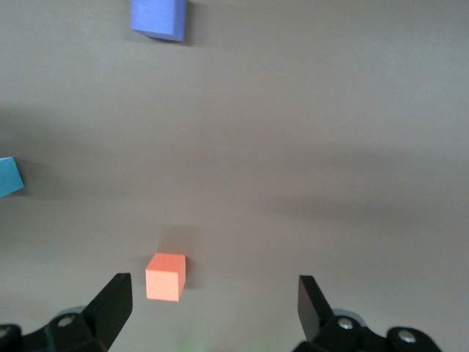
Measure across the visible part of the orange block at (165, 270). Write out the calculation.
True span ≈ 8.6 cm
Opposite edges: (163, 299), (167, 253)
Span in pixels = √((167 − 163)² + (299 − 253)²) = 46 px
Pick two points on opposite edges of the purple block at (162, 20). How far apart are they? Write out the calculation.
True span ≈ 8.0 cm
Opposite edges: (130, 19), (185, 21)
Span in pixels = √((185 − 130)² + (21 − 19)²) = 55 px
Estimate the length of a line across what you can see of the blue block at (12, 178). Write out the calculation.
True span ≈ 6.3 cm
Opposite edges: (12, 158), (12, 192)
Span in pixels = 192 − 158 = 34 px
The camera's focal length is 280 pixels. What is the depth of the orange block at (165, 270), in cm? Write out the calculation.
Distance = focal length × true span / span in pixels = 280 × 8.6 / 46 = 52.3 cm
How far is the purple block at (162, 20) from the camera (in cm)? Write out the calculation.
Distance = focal length × true span / span in pixels = 280 × 8.0 / 55 = 40.7 cm
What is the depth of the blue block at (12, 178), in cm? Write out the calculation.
Distance = focal length × true span / span in pixels = 280 × 6.3 / 34 = 51.9 cm
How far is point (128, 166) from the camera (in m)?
0.51
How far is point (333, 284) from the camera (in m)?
0.56
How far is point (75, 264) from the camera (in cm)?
58.3
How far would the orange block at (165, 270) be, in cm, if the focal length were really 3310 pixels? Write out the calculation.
Distance = focal length × true span / span in pixels = 3310 × 8.6 / 46 = 618.8 cm
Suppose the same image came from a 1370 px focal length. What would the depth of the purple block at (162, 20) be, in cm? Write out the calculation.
Distance = focal length × true span / span in pixels = 1370 × 8.0 / 55 = 199.3 cm
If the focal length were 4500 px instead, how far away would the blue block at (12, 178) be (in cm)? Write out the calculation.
Distance = focal length × true span / span in pixels = 4500 × 6.3 / 34 = 833.8 cm
